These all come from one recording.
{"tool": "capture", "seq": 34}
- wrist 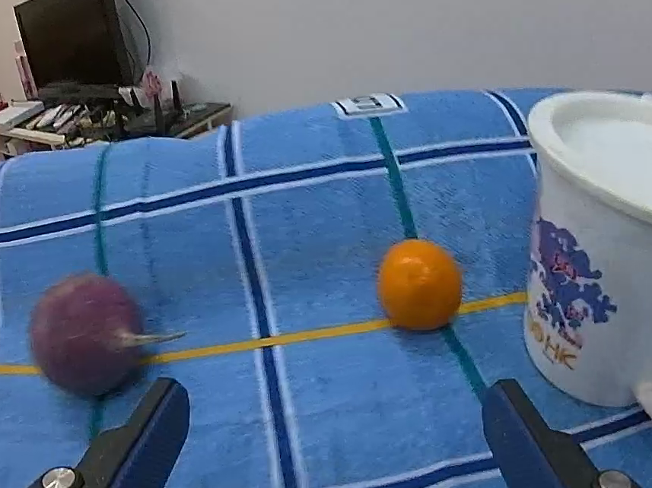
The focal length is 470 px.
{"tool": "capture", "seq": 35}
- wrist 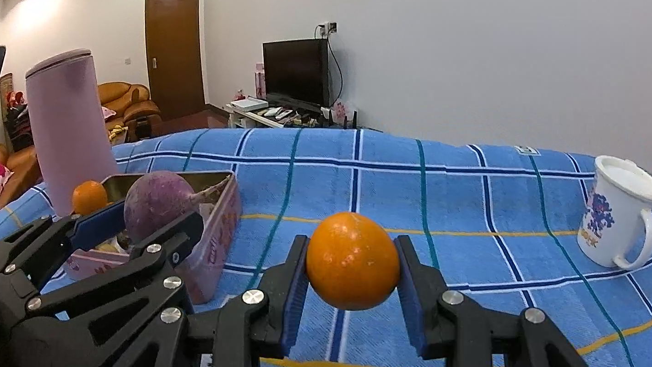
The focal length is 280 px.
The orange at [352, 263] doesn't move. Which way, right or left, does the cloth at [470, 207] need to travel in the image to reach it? Left.
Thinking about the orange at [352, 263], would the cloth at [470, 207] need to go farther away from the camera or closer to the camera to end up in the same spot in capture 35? Closer.
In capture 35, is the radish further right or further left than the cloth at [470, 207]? Left.
